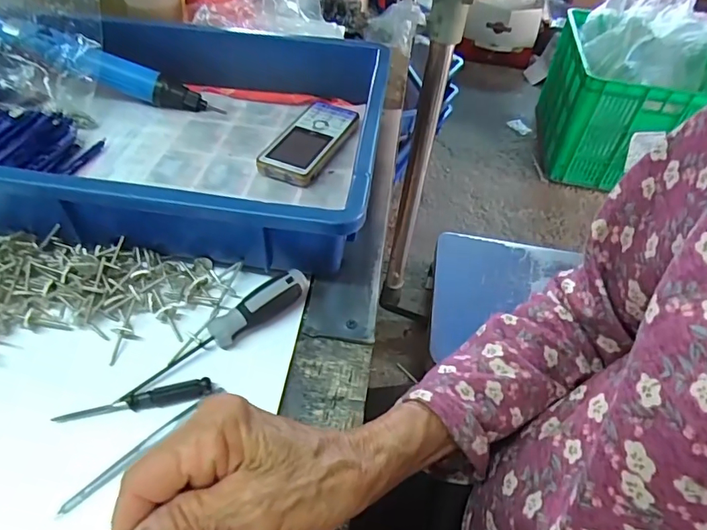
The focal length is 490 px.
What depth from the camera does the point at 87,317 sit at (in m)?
0.35

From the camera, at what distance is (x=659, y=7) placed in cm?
172.3

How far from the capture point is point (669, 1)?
68.19 inches

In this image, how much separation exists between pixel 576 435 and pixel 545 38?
262.7 centimetres

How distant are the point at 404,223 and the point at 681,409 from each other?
0.86m

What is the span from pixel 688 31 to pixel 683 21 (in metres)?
0.04

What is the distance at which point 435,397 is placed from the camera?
0.25 metres

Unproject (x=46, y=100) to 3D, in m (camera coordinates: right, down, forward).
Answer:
(-0.315, -0.169, 0.503)

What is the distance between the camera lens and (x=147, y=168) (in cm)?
47.4

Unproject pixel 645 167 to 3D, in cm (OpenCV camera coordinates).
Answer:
(15.3, -5.1, 25.8)

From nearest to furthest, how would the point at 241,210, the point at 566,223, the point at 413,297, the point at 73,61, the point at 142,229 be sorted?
the point at 241,210
the point at 142,229
the point at 73,61
the point at 413,297
the point at 566,223

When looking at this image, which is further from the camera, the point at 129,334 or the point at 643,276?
the point at 129,334

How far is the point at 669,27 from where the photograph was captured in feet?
5.42

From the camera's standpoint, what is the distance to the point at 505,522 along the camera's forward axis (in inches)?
9.61

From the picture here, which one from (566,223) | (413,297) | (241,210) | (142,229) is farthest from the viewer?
(566,223)

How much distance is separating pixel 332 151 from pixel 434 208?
112.7cm

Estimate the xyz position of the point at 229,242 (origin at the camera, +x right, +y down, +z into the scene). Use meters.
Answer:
(-0.095, -0.017, 0.376)

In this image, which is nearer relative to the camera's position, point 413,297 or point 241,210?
point 241,210

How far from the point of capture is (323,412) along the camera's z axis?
31.5 cm

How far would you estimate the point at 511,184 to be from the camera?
1.71 meters

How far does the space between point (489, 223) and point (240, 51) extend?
3.767 ft

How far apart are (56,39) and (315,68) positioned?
0.882 ft
